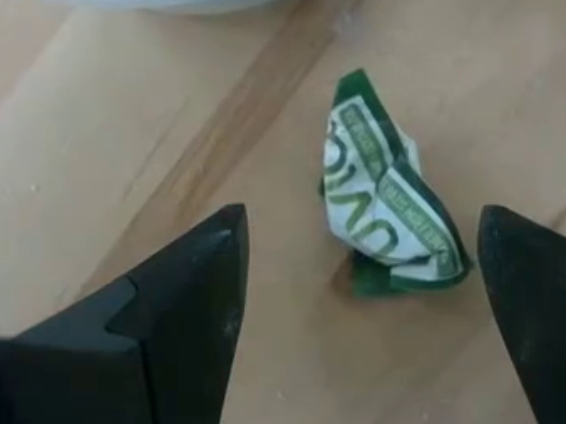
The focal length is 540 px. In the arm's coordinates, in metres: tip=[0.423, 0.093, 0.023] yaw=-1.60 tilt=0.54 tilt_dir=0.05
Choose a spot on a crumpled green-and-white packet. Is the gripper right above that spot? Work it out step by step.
Crumpled green-and-white packet: at (387, 205)
Spot straight below the gripper: (364, 229)
Offset right in the image ≈ 0.006 m
Offset up in the image ≈ 0.005 m
Image right, in the arm's axes = (cos(yaw), sin(yaw)) = (cos(-1.60), sin(-1.60)) = (-0.029, -1.000)
Image up, in the arm's axes = (-sin(yaw), cos(yaw)) = (1.000, -0.029)
Move = offset right · image right + offset up · image up = 0.006 · (-0.029, -1.000) + 0.005 · (1.000, -0.029) = (0.005, -0.006) m
New position = tip + move = (0.423, 0.093) + (0.005, -0.006) = (0.428, 0.087) m
Distance to move = √(0.005² + (-0.006)²) = 0.008 m
Lined up (within 0.02 m)? 0.008 < 0.02, so yes
